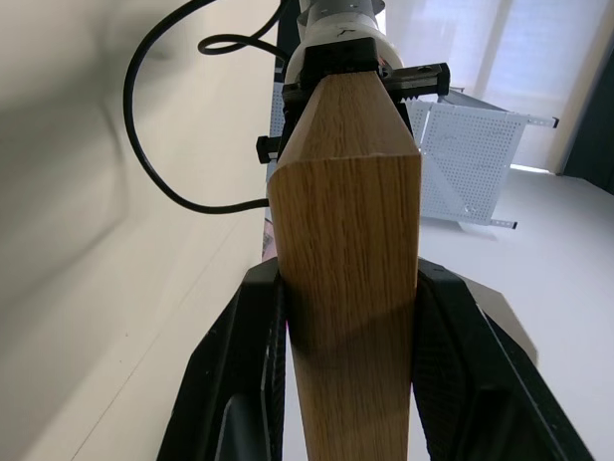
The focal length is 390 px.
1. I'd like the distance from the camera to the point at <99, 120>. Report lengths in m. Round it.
0.23 metres
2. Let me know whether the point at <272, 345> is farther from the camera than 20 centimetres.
no
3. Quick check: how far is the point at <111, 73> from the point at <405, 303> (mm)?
229 millimetres
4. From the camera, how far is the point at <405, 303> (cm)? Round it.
8 centimetres
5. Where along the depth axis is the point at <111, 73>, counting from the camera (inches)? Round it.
9 inches
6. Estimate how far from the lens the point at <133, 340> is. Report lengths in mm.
316 millimetres
